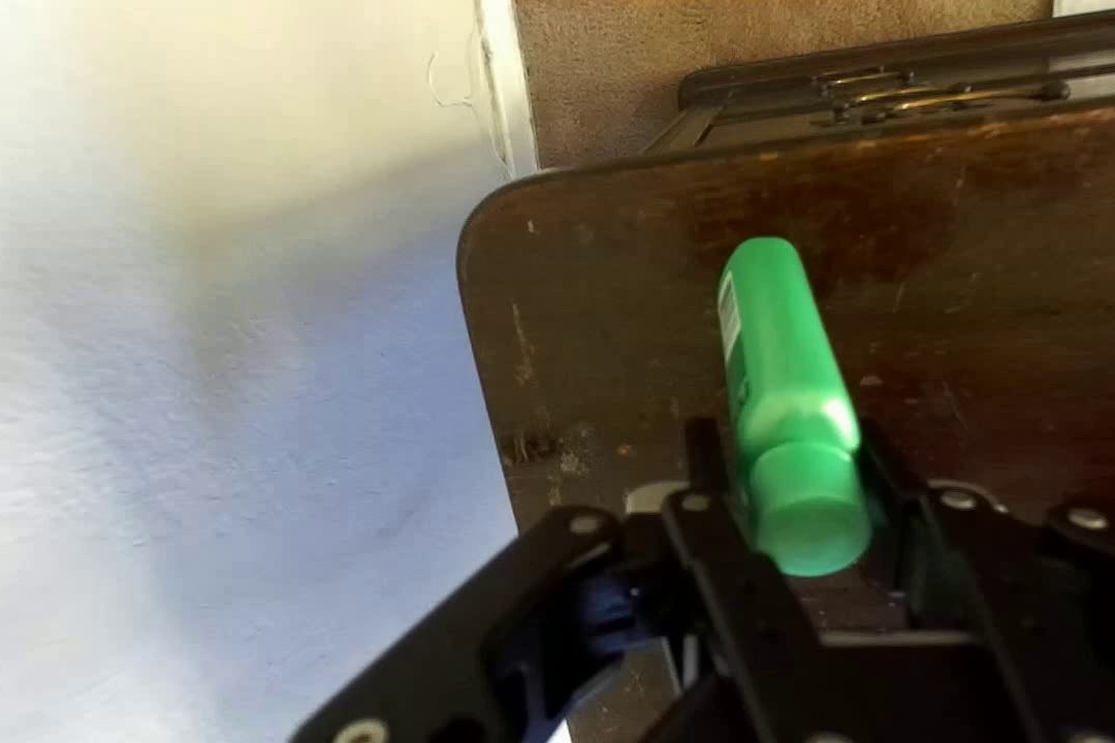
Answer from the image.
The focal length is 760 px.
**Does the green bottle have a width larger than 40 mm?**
nope

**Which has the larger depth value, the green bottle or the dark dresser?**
the dark dresser

